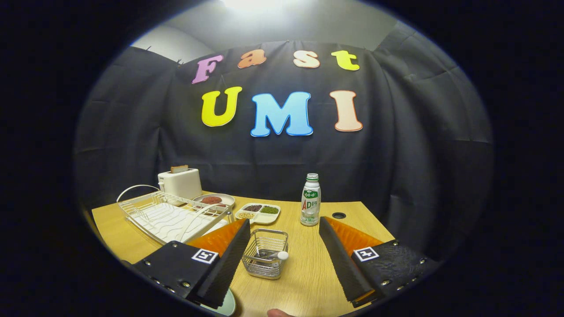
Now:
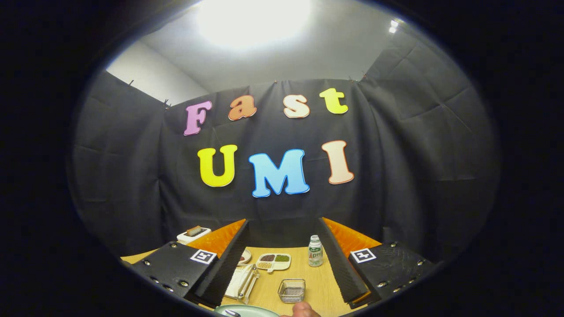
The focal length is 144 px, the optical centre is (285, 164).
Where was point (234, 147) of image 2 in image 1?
[239, 88]
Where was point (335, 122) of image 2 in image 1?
[346, 76]
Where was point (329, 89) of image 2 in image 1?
[341, 51]
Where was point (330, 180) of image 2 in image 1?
[336, 126]
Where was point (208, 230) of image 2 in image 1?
[194, 170]
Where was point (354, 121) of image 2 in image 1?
[365, 79]
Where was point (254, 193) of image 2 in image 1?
[253, 132]
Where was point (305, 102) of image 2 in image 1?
[315, 57]
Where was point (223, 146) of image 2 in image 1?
[228, 88]
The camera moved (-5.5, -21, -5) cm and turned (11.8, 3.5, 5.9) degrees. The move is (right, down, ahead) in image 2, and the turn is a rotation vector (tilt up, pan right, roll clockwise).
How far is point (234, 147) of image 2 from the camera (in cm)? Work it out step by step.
In image 1: (239, 88)
Lens distortion: too large to triangulate
Depth by eye ≈ 87.3 cm
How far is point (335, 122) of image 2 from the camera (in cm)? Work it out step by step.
In image 1: (346, 76)
Lens distortion: too large to triangulate
Depth by eye ≈ 89.9 cm
